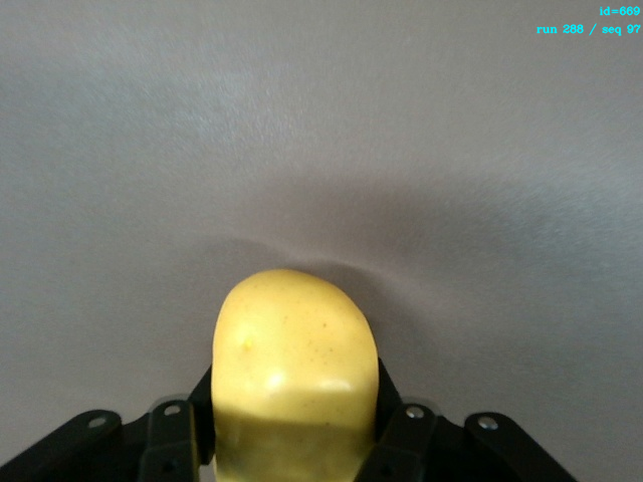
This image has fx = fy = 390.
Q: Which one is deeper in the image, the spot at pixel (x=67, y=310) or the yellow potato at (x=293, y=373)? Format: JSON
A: {"estimate": "spot at pixel (x=67, y=310)"}
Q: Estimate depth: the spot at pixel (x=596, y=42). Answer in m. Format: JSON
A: {"estimate_m": 0.133}
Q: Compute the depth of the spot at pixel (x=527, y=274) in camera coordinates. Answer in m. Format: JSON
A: {"estimate_m": 0.150}
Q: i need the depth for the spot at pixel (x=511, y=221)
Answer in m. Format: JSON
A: {"estimate_m": 0.147}
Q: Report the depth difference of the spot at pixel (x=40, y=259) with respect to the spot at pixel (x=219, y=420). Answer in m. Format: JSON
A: {"estimate_m": 0.055}
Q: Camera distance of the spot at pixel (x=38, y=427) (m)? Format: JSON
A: {"estimate_m": 0.186}
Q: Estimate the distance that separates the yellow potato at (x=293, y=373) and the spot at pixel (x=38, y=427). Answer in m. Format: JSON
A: {"estimate_m": 0.160}
